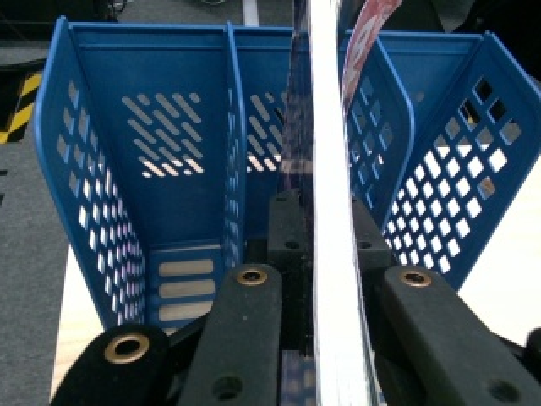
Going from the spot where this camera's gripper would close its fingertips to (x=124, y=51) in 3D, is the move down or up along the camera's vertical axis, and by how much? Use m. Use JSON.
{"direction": "up", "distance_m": 0.093}

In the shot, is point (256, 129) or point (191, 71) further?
point (256, 129)

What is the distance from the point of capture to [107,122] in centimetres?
24.8

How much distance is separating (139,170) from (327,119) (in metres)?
0.243

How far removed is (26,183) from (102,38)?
44.96 inches

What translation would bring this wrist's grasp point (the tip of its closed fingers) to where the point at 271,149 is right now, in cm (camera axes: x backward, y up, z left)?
(-18.7, 5.1, 1.2)

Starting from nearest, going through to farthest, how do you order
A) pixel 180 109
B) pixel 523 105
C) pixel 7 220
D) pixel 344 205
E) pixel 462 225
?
pixel 344 205 < pixel 523 105 < pixel 180 109 < pixel 462 225 < pixel 7 220

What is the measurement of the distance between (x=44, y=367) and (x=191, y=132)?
880 mm

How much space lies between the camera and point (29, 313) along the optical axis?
935 mm

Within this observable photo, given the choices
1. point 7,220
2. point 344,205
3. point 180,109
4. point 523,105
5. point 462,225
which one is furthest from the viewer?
point 7,220

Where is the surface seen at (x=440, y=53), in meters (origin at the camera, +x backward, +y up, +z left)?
(-0.240, 0.100, -0.114)

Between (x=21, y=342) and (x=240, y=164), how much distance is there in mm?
991

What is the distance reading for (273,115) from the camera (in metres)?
0.270

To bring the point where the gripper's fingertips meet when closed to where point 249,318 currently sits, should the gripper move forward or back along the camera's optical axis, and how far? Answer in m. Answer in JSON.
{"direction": "back", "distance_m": 0.051}

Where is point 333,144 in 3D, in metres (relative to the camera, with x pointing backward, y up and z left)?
(-0.080, 0.013, -0.014)

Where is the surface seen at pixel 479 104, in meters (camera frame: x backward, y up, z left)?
(-0.241, 0.066, -0.140)

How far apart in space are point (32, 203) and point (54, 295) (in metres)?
0.307

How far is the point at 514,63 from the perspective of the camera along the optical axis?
0.690ft

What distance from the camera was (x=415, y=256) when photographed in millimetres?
335

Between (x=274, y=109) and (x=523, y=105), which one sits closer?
(x=523, y=105)

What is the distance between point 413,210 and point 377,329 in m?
0.271

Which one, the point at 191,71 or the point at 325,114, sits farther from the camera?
the point at 191,71

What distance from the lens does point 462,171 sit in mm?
261

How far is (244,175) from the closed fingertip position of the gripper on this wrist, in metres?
0.076

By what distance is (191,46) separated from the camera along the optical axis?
0.213m

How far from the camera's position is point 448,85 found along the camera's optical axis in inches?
10.30

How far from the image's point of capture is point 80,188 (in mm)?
195
